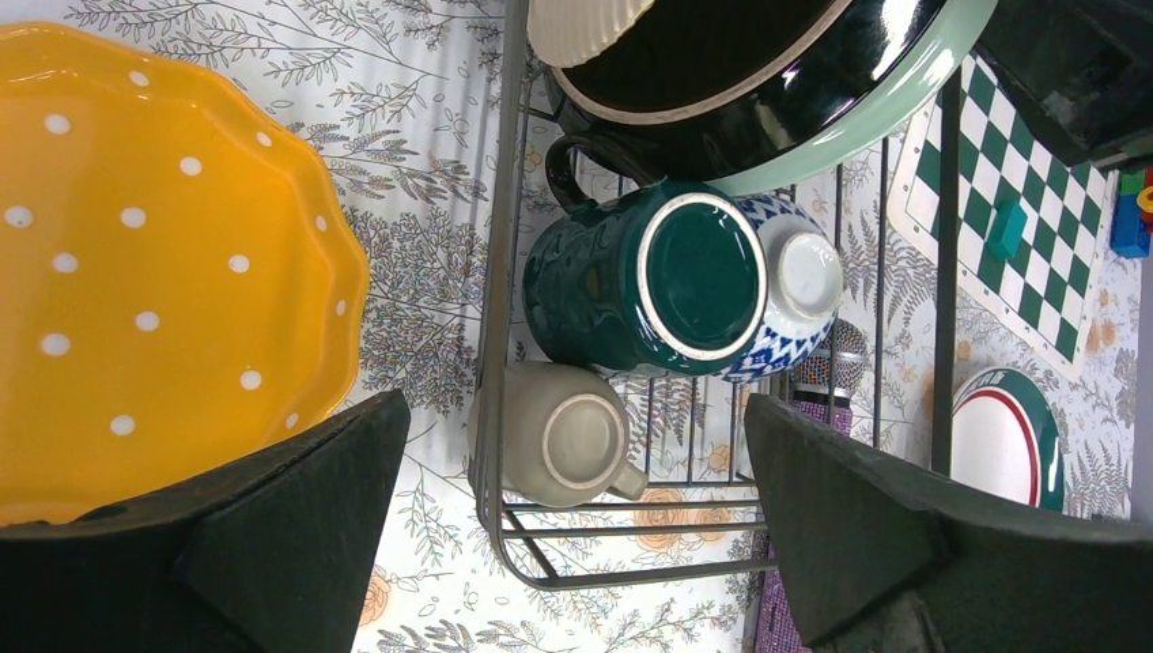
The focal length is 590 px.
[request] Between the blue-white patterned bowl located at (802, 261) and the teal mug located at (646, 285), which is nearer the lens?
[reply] It looks like the teal mug is nearer.
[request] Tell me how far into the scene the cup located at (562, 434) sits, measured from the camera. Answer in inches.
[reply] Somewhere near 9.5 inches.
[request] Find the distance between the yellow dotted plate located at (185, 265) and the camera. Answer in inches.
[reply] 9.5 inches, roughly.
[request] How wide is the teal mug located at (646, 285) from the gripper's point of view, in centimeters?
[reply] Close to 10.7 centimeters.
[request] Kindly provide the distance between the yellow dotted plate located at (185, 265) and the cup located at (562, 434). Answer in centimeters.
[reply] Roughly 17.2 centimeters in a straight line.
